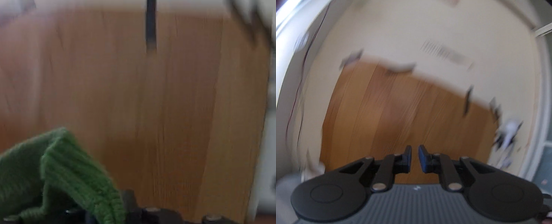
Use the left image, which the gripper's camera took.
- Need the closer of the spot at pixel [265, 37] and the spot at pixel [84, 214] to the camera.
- the spot at pixel [84, 214]
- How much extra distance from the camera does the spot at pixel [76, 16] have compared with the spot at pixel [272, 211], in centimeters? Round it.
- 8 centimeters
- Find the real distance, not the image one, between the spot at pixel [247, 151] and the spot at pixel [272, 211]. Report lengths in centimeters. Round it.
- 10 centimeters
